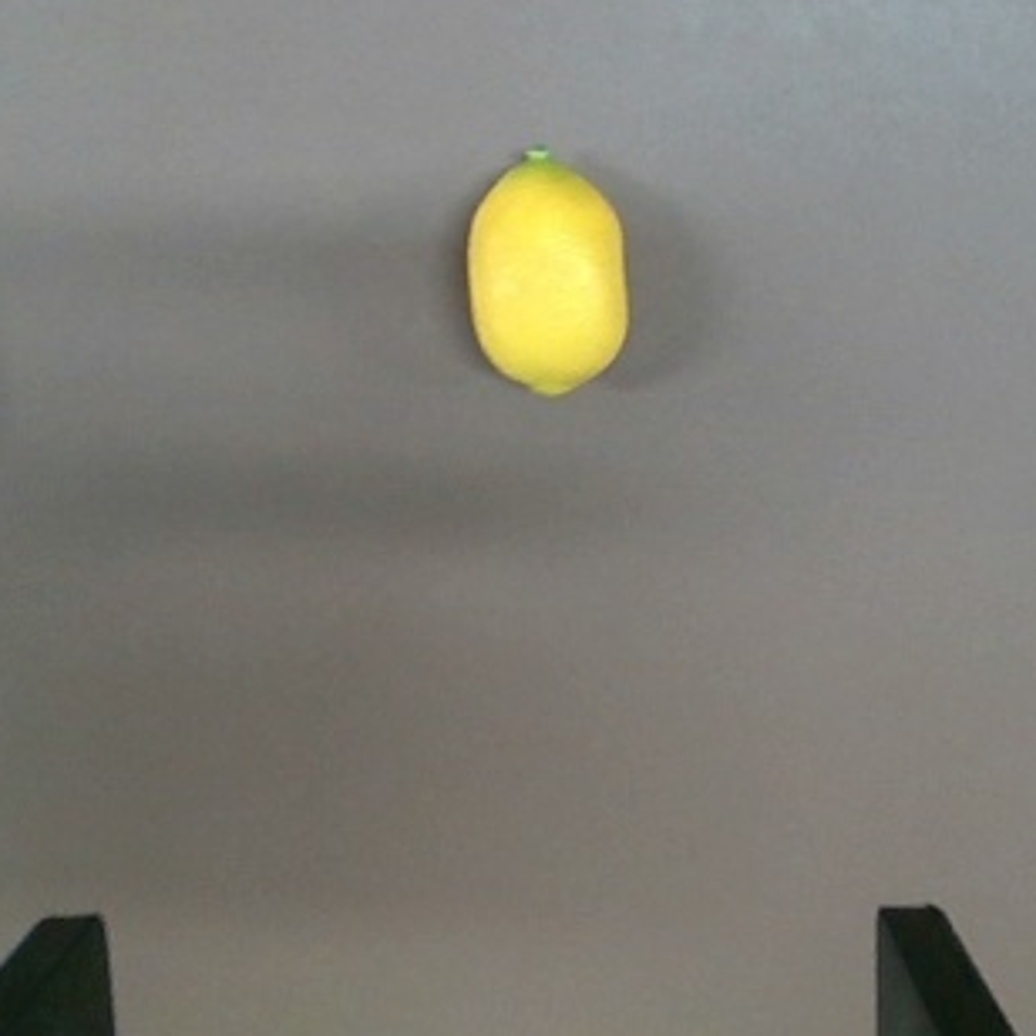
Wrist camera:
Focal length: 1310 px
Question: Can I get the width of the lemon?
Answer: about 5.7 cm

